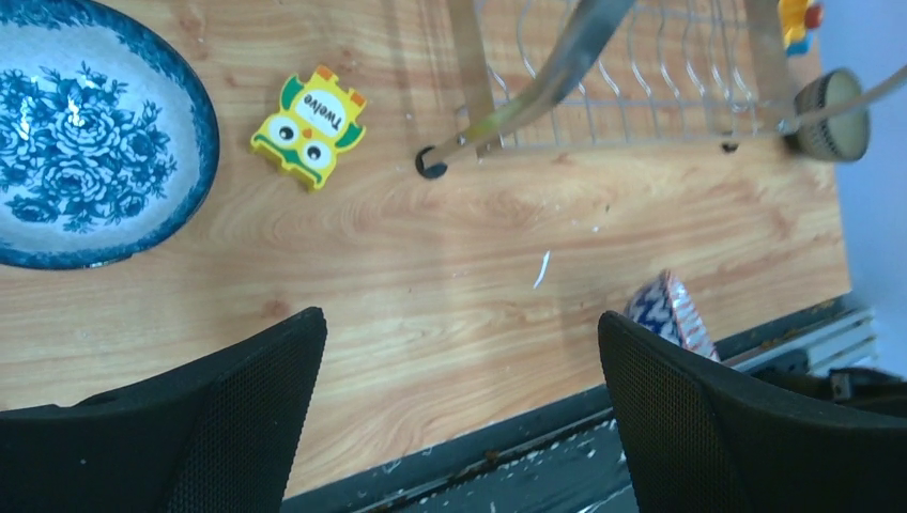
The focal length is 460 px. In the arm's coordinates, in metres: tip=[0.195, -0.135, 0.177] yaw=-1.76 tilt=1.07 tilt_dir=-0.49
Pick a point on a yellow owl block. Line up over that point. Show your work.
Yellow owl block: at (310, 133)
Going straight down, the gripper lands at: (335, 314)
Error right in the picture ≈ -0.027 m
Error up in the picture ≈ 0.110 m
Picture right, in the arm's axes = (cos(yaw), sin(yaw)) = (cos(-1.76), sin(-1.76)) = (-0.188, -0.982)
Picture up, in the arm's axes = (-sin(yaw), cos(yaw)) = (0.982, -0.188)
Move = error right · picture right + error up · picture up = -0.027 · (-0.188, -0.982) + 0.110 · (0.982, -0.188) = (0.113, 0.006) m
New position = tip + move = (0.195, -0.135) + (0.113, 0.006) = (0.308, -0.129) m
Length of the move = √(0.113² + 0.006²) = 0.113 m
Lined up before the move (within 0.02 m)? 0.113 ≥ 0.02, so no
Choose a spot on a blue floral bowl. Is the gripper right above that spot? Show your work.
Blue floral bowl: at (111, 139)
Going straight down, the gripper lands at: (335, 314)
Error right in the picture ≈ -0.125 m
Error up in the picture ≈ 0.088 m
Picture right, in the arm's axes = (cos(yaw), sin(yaw)) = (cos(-1.76), sin(-1.76)) = (-0.188, -0.982)
Picture up, in the arm's axes = (-sin(yaw), cos(yaw)) = (0.982, -0.188)
Move = error right · picture right + error up · picture up = -0.125 · (-0.188, -0.982) + 0.088 · (0.982, -0.188) = (0.110, 0.106) m
New position = tip + move = (0.195, -0.135) + (0.110, 0.106) = (0.305, -0.029) m
Length of the move = √(0.110² + 0.106²) = 0.153 m
Lined up (within 0.02 m)? 0.153 ≥ 0.02, so no
